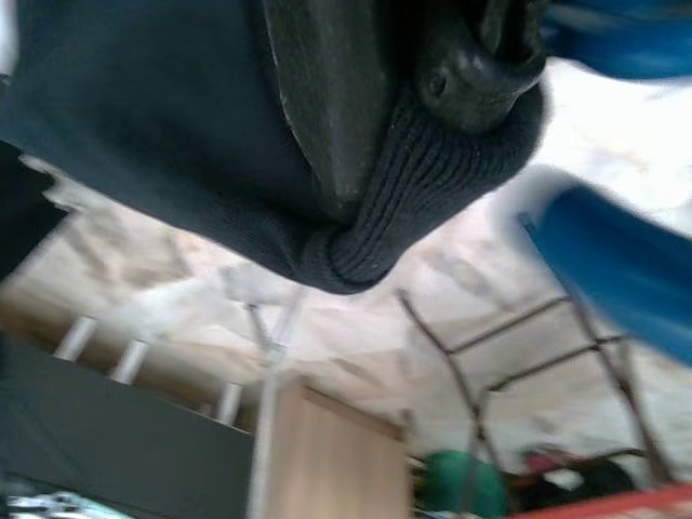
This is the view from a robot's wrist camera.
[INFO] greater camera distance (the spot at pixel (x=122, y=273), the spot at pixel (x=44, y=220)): spot at pixel (x=122, y=273)
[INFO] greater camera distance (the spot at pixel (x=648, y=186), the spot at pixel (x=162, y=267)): spot at pixel (x=162, y=267)
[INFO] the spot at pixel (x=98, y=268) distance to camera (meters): 1.28
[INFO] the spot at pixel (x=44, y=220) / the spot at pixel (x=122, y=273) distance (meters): 0.35
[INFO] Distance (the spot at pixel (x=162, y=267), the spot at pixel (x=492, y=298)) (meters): 0.96
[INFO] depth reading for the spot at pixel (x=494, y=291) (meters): 1.24
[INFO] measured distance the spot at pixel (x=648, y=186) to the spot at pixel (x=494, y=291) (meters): 0.45
